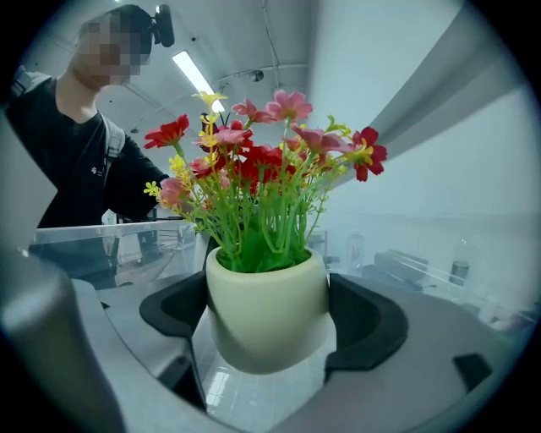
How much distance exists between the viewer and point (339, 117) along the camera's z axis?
823mm

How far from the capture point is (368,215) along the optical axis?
0.83 m

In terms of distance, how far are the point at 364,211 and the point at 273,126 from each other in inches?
121.15

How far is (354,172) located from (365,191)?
247mm

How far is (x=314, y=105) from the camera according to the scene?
142.0 cm

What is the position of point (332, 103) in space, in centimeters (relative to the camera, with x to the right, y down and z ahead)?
(59.3, -99.6, 87.7)

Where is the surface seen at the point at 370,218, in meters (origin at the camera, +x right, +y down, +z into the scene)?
(0.762, 0.043, 0.795)

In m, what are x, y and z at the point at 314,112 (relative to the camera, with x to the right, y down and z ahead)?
(0.661, -1.396, 1.457)

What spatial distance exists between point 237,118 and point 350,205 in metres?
3.13

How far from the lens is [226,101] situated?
79.82 inches

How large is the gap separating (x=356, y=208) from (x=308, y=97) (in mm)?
1871

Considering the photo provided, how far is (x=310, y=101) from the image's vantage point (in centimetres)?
151.6

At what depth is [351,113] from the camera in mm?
646

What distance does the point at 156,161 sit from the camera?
3492 millimetres

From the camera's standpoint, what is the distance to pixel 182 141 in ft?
10.76

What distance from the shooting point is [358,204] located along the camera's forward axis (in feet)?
3.17
